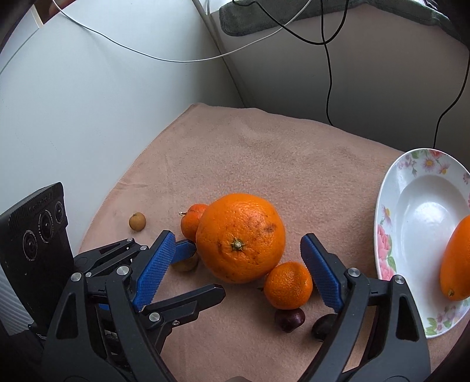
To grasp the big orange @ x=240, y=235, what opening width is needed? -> ~6.8 centimetres
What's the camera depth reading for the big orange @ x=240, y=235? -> ~11.9 centimetres
